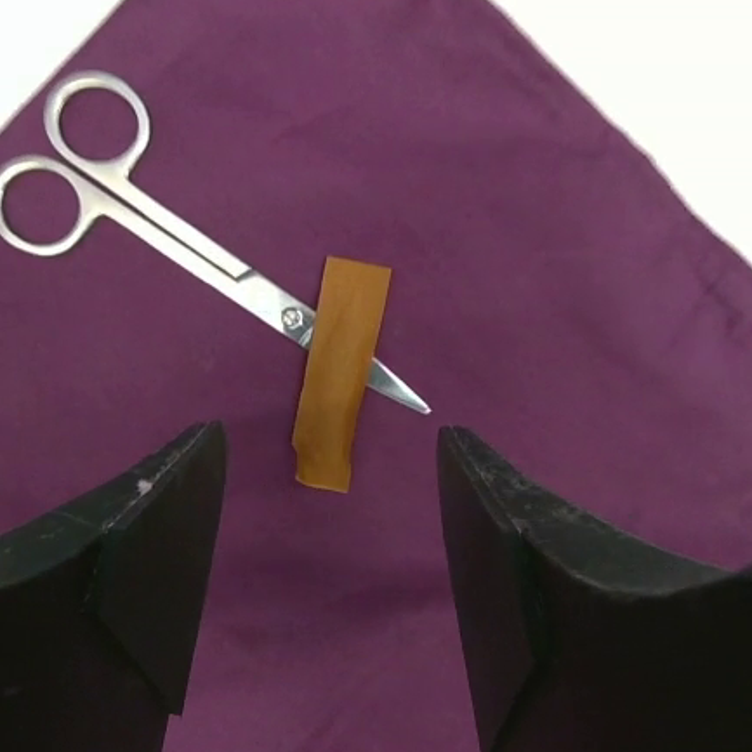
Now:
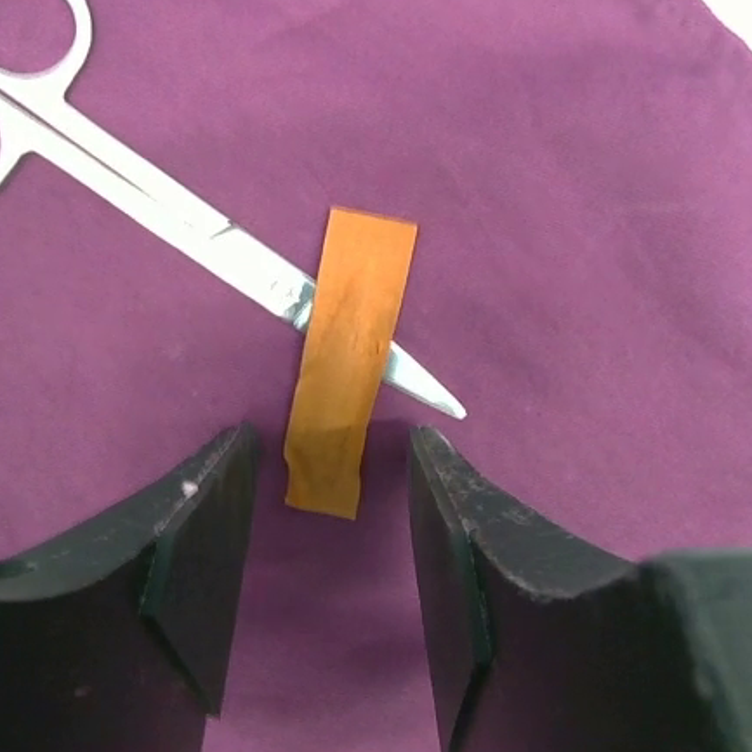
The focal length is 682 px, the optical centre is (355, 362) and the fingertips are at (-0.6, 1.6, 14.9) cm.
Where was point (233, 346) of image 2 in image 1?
[253, 360]
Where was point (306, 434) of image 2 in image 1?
[308, 427]
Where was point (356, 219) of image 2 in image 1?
[346, 264]
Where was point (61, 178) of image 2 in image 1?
[124, 234]
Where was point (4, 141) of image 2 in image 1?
[82, 208]
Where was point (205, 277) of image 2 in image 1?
[233, 308]
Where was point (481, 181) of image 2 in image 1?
[438, 236]
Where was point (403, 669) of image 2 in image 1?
[391, 610]
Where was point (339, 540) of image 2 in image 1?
[335, 509]
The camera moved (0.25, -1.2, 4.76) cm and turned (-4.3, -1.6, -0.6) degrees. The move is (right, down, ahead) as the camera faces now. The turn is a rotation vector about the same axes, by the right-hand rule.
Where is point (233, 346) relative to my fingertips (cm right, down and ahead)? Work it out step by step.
In image 1: (253, 360)
Lens distortion: small
Without the rotation = (253, 360) rotated by (4.3, 1.6, 0.6) degrees = (272, 308)
Shift in x = 272 - 233 = 39 px
Pixels from centre = 272 - 355 = -83 px
Depth = (focal length * move right - pixels from centre * move ahead) / shift = (682 * 0.25 - (-83) * 4.76) / 39 = (170.5 - (-395.08)) / 39 = 565.58 / 39 = 14.5 cm
Right of the camera = (x - centre x) * depth / focal length = (233 - 355) * 14.5 / 682 = -2.6 cm
Down from the camera = (y - centre y) * depth / focal length = (346 - 362) * 14.5 / 682 = -0.3 cm
From the fingertips = (right, down, depth) - fingertips = (-2.6, -0.3, 14.5) - (-0.6, 1.6, 14.9) = (-2.0, -1.9, -0.4) cm
Between the fingers? maybe
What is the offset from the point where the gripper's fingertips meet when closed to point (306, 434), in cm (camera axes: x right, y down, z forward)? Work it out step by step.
In image 1: (308, 427)
Lens distortion: small
Without the rotation = (308, 427) rotated by (4.3, 1.6, 0.6) degrees = (327, 375)
Shift in y = 375 - 434 = -59 px
Pixels from centre = 375 - 362 = 13 px
Depth = (focal length * move down - pixels from centre * move ahead) / shift = (682 * (-1.2) - 13 * 4.76) / (-59) = (-818.4 - 61.88) / (-59) = -880.28 / (-59) = 14.9 cm
Right of the camera = (x - centre x) * depth / focal length = (306 - 355) * 14.9 / 682 = -1.1 cm
Down from the camera = (y - centre y) * depth / focal length = (434 - 362) * 14.9 / 682 = 1.6 cm
From the fingertips = (right, down, depth) - fingertips = (-1.1, 1.6, 14.9) - (-0.6, 1.6, 14.9) = (-0.5, 0.0, 0.0) cm
Between the fingers? yes
